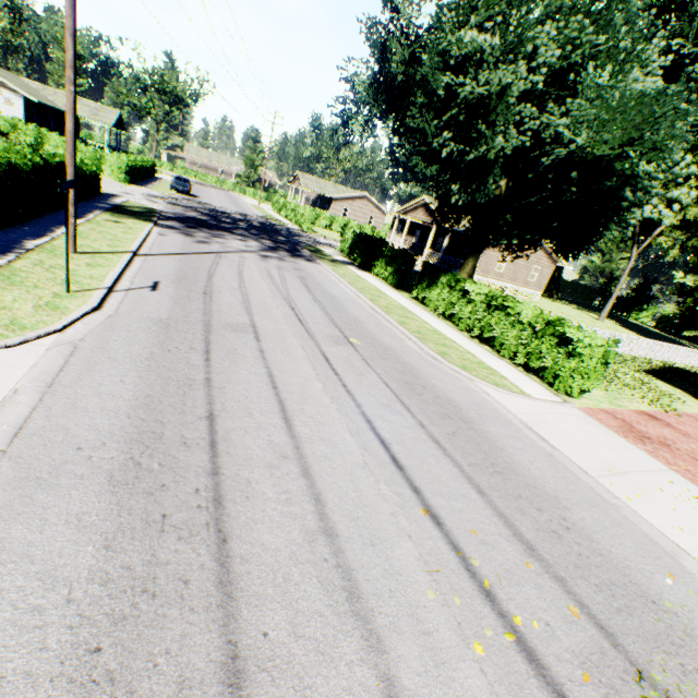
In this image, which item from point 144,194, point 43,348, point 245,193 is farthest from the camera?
point 245,193

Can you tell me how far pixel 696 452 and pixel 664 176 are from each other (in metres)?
8.26

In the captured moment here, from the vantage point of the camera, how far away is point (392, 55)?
14.5 metres

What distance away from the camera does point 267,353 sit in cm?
783

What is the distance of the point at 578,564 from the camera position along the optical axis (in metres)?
4.67

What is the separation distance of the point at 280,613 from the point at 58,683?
5.10 ft

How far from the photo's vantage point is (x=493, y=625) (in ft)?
11.7

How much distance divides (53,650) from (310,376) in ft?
17.4

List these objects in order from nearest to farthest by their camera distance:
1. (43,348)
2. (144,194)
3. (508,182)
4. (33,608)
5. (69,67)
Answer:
(33,608), (43,348), (69,67), (508,182), (144,194)

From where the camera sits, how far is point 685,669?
373 centimetres

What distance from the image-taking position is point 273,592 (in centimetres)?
326

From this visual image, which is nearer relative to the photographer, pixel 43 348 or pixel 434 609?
pixel 434 609

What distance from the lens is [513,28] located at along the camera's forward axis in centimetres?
1107

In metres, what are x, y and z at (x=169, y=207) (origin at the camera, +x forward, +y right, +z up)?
(24.59, -12.64, 9.95)

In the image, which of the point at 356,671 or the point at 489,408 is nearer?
the point at 356,671

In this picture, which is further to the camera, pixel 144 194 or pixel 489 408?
pixel 144 194

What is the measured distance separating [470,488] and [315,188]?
58.8m

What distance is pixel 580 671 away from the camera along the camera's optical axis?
3406 mm

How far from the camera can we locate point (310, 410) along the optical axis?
6.23 m

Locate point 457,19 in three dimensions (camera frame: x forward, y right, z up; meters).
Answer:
(11.86, 3.69, 11.21)

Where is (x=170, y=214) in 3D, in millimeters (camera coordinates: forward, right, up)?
(22062, -11273, 8515)

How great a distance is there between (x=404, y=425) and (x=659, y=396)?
566 inches

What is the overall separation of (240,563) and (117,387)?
3.44 m
